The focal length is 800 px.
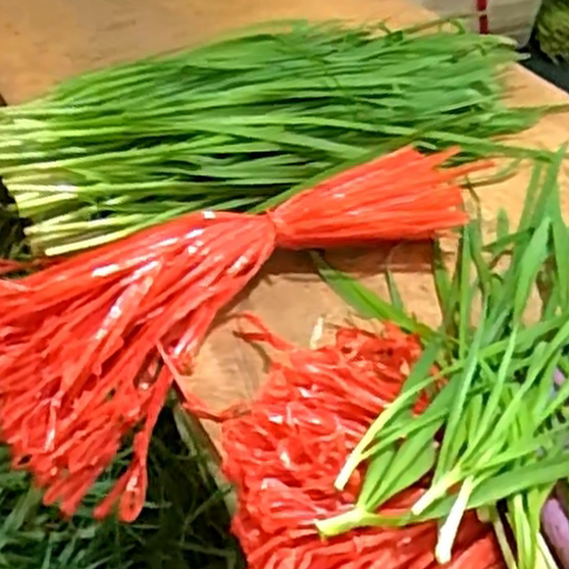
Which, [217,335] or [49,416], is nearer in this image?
[49,416]

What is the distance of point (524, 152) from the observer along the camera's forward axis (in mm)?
680

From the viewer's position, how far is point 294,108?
626 millimetres

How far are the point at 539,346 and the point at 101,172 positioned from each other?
0.981 feet

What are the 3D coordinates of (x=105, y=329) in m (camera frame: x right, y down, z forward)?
(-0.105, 0.027, 0.470)

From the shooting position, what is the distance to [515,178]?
2.160 ft

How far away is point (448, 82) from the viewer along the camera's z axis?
715 millimetres

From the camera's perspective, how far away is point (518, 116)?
71.5cm

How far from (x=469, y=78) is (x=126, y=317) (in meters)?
0.423

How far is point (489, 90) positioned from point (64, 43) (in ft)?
1.352

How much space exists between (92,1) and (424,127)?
0.435 m

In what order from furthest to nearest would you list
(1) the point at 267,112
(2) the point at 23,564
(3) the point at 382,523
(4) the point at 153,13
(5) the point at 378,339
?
(4) the point at 153,13
(2) the point at 23,564
(1) the point at 267,112
(5) the point at 378,339
(3) the point at 382,523

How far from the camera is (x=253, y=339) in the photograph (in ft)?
1.704

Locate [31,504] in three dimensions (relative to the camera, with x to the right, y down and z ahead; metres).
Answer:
(-0.231, 0.200, 0.735)

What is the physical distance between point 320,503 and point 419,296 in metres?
0.207

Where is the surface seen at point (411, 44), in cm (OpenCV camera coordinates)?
(12.2, -23.1, 77.0)

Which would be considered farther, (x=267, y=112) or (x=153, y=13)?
(x=153, y=13)

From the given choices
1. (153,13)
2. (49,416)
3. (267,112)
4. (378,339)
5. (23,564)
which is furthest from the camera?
(153,13)

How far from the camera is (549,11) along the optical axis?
7.053 ft

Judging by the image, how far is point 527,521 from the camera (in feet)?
1.269

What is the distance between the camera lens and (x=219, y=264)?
0.510 meters

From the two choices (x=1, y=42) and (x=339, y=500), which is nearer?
(x=339, y=500)

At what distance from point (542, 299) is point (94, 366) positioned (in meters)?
0.294
